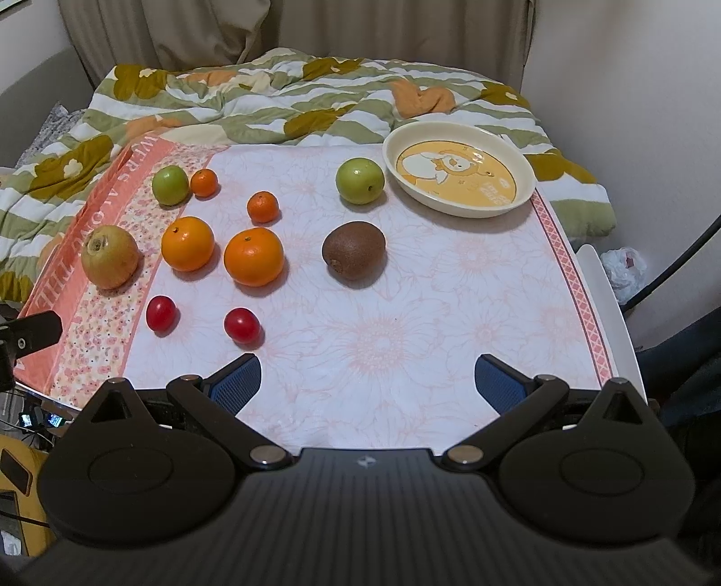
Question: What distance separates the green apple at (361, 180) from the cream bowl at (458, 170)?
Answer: about 0.153 meters

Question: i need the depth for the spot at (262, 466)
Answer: about 0.054 meters

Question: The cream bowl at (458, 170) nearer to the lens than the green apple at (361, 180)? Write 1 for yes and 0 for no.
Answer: 0

